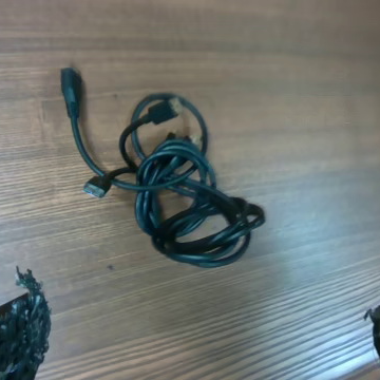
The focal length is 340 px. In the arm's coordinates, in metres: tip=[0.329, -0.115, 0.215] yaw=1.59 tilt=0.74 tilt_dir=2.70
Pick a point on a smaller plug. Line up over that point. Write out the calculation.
Smaller plug: pixel (95, 188)
Going straight down, the gripper lands at: (117, 274)
Gap right in the picture ~ -0.024 m
Gap up in the picture ~ 0.075 m
Picture right, in the arm's axes = (cos(yaw), sin(yaw)) = (cos(1.59), sin(1.59)) = (-0.019, 1.000)
Picture up, in the arm's axes = (-sin(yaw), cos(yaw)) = (-1.000, -0.019)
Move = gap right * picture right + gap up * picture up = -0.024 * (-0.019, 1.000) + 0.075 * (-1.000, -0.019) = (-0.075, -0.025) m
Target = tip + move = (0.329, -0.115) + (-0.075, -0.025) = (0.254, -0.140) m
Distance to move = sqrt((-0.075)**2 + (-0.025)**2) = 0.079 m
Lined up already (within 0.02 m)? 0.079 >= 0.02, so no
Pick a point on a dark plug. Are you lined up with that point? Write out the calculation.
Dark plug: pixel (70, 87)
Going straight down, the gripper lands at: (117, 274)
Gap right in the picture ~ -0.053 m
Gap up in the picture ~ 0.162 m
Picture right, in the arm's axes = (cos(yaw), sin(yaw)) = (cos(1.59), sin(1.59)) = (-0.019, 1.000)
Picture up, in the arm's axes = (-sin(yaw), cos(yaw)) = (-1.000, -0.019)
Move = gap right * picture right + gap up * picture up = -0.053 * (-0.019, 1.000) + 0.162 * (-1.000, -0.019) = (-0.161, -0.056) m
Target = tip + move = (0.329, -0.115) + (-0.161, -0.056) = (0.168, -0.171) m
Distance to move = sqrt((-0.161)**2 + (-0.056)**2) = 0.170 m
Lined up (within 0.02 m)? 0.170 >= 0.02, so no
